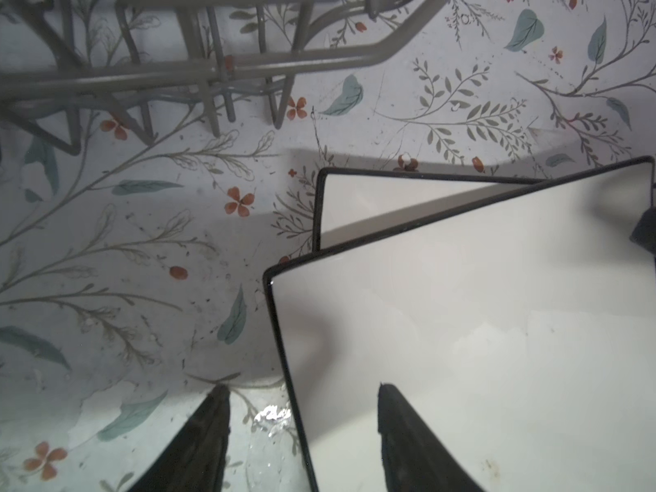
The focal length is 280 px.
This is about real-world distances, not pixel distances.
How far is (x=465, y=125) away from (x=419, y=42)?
0.05 metres

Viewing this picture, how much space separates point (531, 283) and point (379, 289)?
8.7 centimetres

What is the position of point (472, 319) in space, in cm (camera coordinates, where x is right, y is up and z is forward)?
(6.9, -3.3, 13.9)

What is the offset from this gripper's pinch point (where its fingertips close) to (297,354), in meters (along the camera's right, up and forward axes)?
(-0.004, 0.010, 0.015)

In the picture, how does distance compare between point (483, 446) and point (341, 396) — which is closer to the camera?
point (341, 396)

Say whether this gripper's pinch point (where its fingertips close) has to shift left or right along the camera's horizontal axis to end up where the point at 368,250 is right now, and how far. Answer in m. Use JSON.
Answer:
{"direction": "right", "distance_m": 0.025}

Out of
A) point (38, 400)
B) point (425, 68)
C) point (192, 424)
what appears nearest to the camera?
point (192, 424)

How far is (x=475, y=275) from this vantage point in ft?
0.46

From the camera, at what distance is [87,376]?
114mm

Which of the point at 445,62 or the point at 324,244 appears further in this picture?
the point at 445,62

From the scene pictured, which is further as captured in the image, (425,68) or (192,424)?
(425,68)

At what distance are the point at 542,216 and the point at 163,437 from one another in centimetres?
21.3

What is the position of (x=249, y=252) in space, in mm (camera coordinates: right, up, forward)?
(-40, -3, 134)

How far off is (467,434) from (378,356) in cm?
6.2

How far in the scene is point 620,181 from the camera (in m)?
0.16

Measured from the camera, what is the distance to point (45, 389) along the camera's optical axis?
10.9 centimetres

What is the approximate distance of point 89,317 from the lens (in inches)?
4.50

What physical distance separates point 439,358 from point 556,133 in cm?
16.1

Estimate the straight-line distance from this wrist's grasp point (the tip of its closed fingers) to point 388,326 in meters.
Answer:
0.05

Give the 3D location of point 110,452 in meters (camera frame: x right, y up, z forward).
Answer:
(-0.097, -0.087, 0.116)

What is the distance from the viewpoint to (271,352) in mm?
136

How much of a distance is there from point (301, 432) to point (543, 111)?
0.22 m

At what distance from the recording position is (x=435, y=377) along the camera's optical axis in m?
0.13

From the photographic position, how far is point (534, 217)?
151 millimetres

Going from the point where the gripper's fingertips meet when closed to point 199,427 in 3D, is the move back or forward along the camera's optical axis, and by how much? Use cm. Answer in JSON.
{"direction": "back", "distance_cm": 2.9}

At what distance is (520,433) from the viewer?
14.8cm

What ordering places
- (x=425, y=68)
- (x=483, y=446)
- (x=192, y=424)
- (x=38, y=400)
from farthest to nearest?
(x=425, y=68), (x=483, y=446), (x=38, y=400), (x=192, y=424)
